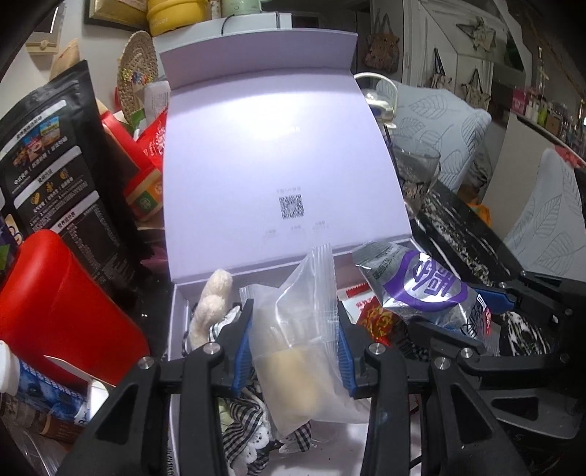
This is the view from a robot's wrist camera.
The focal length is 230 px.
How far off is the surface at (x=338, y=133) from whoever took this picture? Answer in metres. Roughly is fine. Depth: 0.20 metres.
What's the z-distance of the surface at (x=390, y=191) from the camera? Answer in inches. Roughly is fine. That's 8 inches.
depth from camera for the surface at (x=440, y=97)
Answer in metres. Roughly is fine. 0.42 metres or so.
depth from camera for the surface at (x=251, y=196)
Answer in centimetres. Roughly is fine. 18 centimetres.
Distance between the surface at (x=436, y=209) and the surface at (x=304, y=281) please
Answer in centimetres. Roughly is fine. roughly 34 centimetres
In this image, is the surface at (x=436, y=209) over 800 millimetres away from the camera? No
